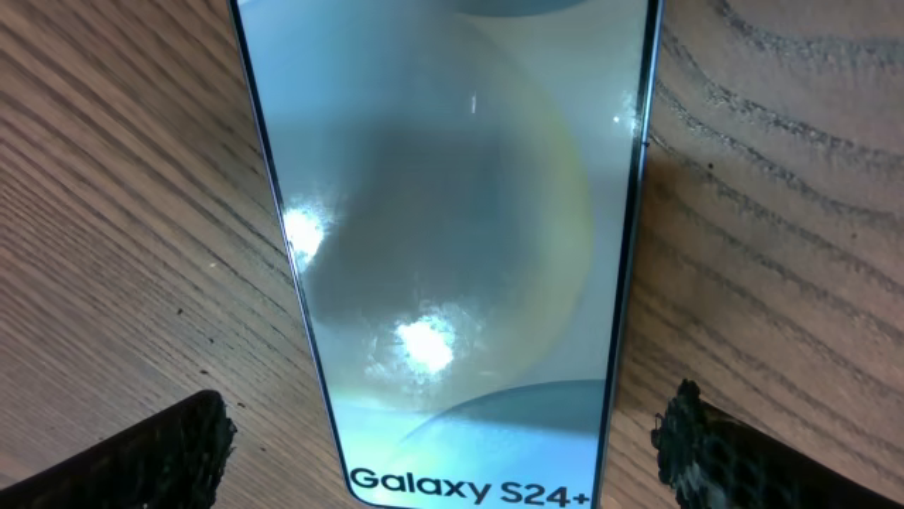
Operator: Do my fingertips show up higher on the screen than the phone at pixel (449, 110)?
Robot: no
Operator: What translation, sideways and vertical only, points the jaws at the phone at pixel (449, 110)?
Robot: 0.0 in right; 2.3 in up
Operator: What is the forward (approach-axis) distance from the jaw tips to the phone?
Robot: about 0.7 in
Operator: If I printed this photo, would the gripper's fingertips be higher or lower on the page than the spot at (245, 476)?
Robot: higher
